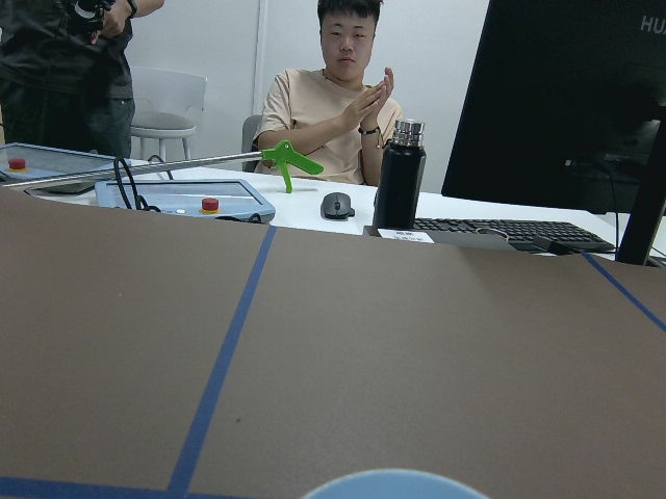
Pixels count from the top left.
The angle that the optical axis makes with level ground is 22 degrees.
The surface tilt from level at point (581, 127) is 89 degrees.
